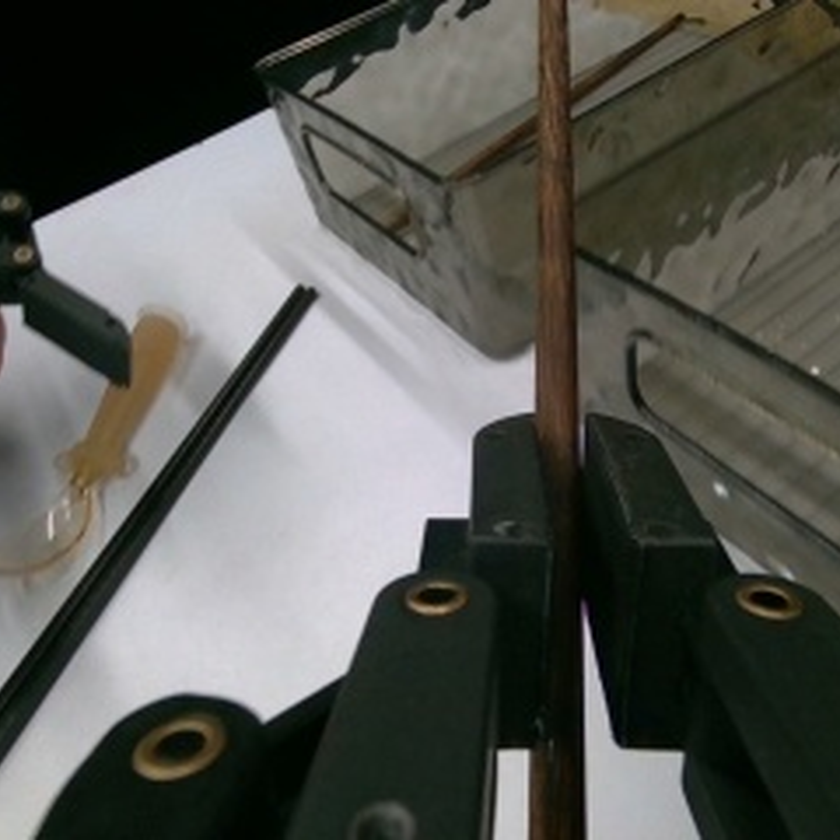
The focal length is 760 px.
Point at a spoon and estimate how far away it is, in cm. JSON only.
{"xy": [43, 547], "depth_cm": 25.9}
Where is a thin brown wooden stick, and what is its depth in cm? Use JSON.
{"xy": [558, 761], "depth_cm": 7.7}
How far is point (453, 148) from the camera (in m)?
0.388
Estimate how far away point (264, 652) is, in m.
0.219
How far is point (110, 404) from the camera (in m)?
0.290
